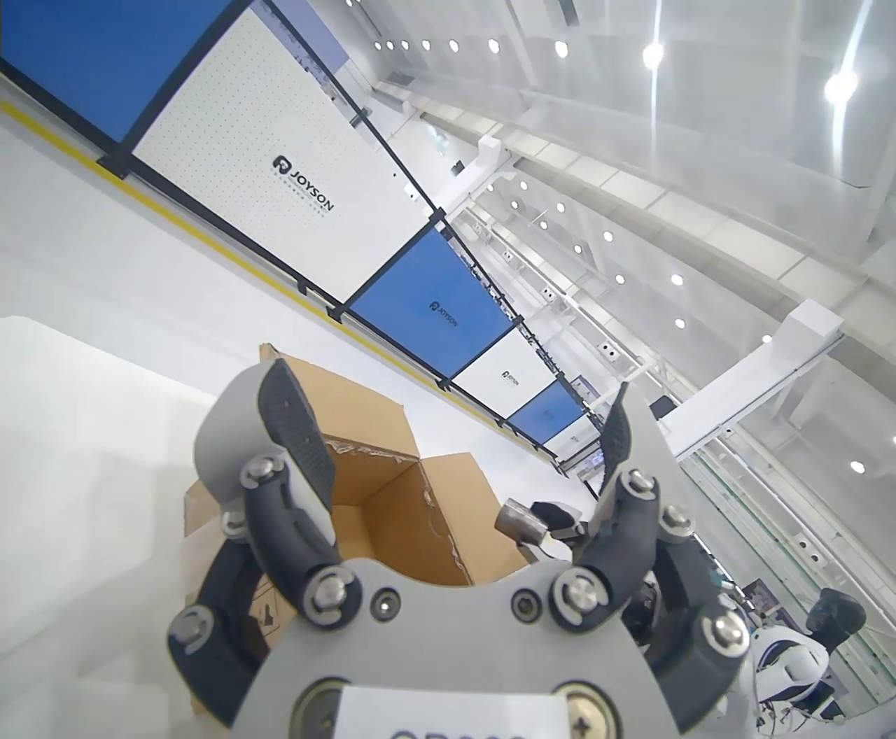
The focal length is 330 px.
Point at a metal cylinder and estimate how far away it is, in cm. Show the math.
Pixel: (514, 522)
Opposite edges: (500, 510), (543, 539)
Size in pixels = √((543 − 500)² + (539 − 510)²) = 52 px
Actual size ≈ 5.2 cm
Distance from the camera = focal length × actual size ÷ size in pixels = 330 × 5.2 ÷ 52 = 33.0 cm
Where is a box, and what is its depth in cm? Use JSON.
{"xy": [421, 516], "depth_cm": 56.3}
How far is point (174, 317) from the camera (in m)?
1.368
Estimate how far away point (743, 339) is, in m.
7.422
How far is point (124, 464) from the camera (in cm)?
36.7
